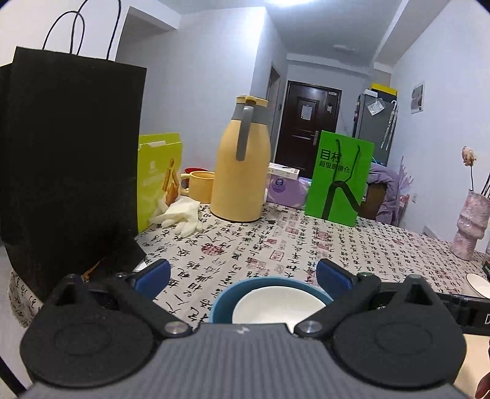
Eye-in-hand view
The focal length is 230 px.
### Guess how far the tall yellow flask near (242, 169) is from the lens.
Looks like 545 mm.

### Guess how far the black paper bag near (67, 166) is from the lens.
Looks like 235 mm.

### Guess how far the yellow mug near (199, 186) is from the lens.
Looks like 671 mm.

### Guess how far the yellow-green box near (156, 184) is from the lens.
Looks like 487 mm.

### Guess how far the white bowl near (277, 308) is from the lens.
Looks like 242 mm.

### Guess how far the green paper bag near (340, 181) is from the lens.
Looks like 665 mm.

